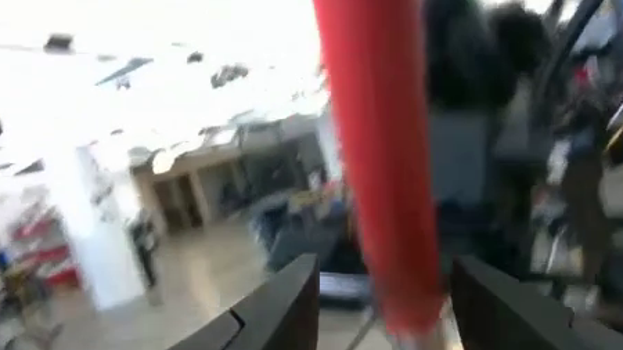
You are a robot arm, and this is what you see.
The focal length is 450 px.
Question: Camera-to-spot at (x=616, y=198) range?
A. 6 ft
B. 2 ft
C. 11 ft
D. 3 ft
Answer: D

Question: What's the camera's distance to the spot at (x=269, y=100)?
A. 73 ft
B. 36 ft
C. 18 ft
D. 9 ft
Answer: C

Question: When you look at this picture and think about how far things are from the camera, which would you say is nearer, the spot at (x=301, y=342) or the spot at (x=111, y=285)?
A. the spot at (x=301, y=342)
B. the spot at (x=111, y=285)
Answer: A

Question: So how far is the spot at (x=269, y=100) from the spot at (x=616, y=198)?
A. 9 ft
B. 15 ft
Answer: B

